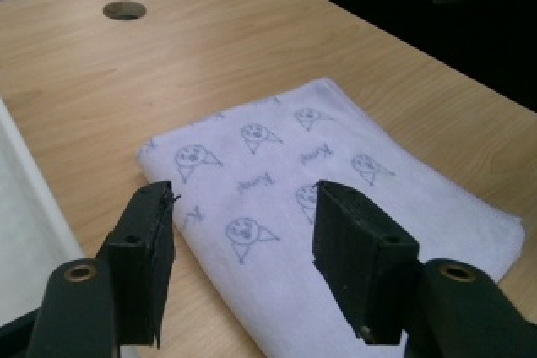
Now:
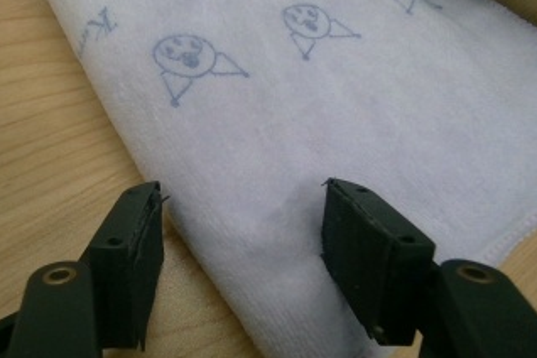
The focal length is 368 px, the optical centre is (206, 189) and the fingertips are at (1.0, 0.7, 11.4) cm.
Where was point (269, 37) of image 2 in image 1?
[289, 212]
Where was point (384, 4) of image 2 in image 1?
[355, 180]
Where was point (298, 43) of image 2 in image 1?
[306, 213]
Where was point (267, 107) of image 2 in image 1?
[292, 257]
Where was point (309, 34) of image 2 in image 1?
[312, 206]
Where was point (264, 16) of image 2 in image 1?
[284, 198]
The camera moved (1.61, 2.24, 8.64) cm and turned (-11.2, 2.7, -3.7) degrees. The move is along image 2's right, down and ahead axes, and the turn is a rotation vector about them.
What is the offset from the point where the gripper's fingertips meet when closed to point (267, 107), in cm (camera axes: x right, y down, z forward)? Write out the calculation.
Match in image 1: (292, 257)
Lens distortion: small
Without the rotation = (292, 257) rotated by (11.2, -2.7, 3.7) degrees = (270, 189)
Shift in y = 189 - 107 = 82 px
Pixels from centre = 189 - 189 = 0 px
Depth = (focal length * move down - pixels from centre * move ahead) / shift = (368 * 2.24 - 0 * 8.64) / 82 = (824.32 - 0) / 82 = 824.32 / 82 = 10.1 cm
Right of the camera = (x - centre x) * depth / focal length = (267 - 206) * 10.1 / 368 = 1.7 cm
Down from the camera = (y - centre y) * depth / focal length = (107 - 189) * 10.1 / 368 = -2.3 cm
Offset = (right, down, depth) - fingertips = (1.7, -2.3, 10.1) - (1.0, 0.7, 11.4) = (0.7, -3.0, -1.3) cm
Between the fingers? no
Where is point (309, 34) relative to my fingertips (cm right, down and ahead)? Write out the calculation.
Match in image 1: (312, 206)
Lens distortion: small
Without the rotation = (312, 206) rotated by (11.2, -2.7, 3.7) degrees = (295, 140)
Shift in y = 140 - 34 = 106 px
Pixels from centre = 140 - 189 = -49 px
Depth = (focal length * move down - pixels from centre * move ahead) / shift = (368 * 2.24 - (-49) * 8.64) / 106 = (824.32 - (-423.36)) / 106 = 1247.68 / 106 = 11.8 cm
Right of the camera = (x - centre x) * depth / focal length = (309 - 206) * 11.8 / 368 = 3.3 cm
Down from the camera = (y - centre y) * depth / focal length = (34 - 189) * 11.8 / 368 = -5.0 cm
Offset = (right, down, depth) - fingertips = (3.3, -5.0, 11.8) - (1.0, 0.7, 11.4) = (2.3, -5.7, 0.4) cm
Between the fingers? no
